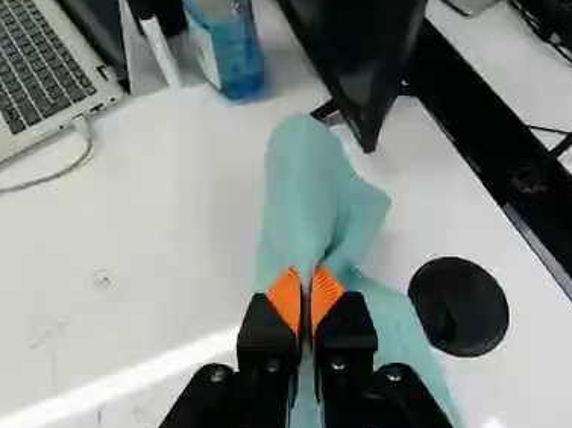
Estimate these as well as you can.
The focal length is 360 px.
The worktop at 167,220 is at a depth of 14.7 inches.
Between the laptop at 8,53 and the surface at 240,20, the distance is 12.8 inches.
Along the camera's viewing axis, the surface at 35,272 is 13.9 inches out.
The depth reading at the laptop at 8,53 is 18.6 inches.
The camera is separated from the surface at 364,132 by 13.1 inches.
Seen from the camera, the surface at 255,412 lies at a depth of 4.4 inches.
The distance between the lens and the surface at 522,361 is 11.6 inches.
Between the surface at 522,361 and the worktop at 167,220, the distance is 13.8 inches.
